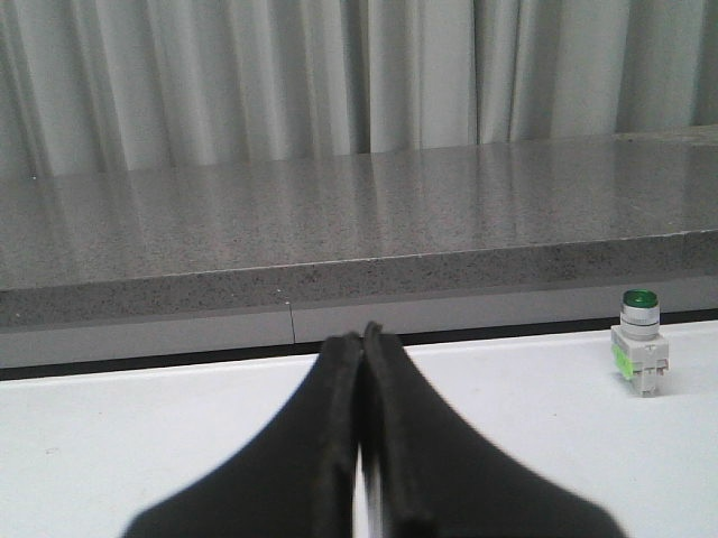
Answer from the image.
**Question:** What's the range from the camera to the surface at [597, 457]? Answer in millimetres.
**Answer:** Around 383 mm.

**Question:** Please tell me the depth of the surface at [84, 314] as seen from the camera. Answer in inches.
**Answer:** That's 20.6 in.

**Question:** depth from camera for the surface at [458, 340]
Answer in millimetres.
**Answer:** Maybe 558 mm.

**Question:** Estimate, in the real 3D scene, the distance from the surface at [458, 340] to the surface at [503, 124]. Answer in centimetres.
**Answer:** About 66.9 cm, straight-line.

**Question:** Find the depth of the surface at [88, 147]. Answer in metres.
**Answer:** It's 1.125 m away.

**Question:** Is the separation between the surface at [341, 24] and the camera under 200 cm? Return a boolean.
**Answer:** True

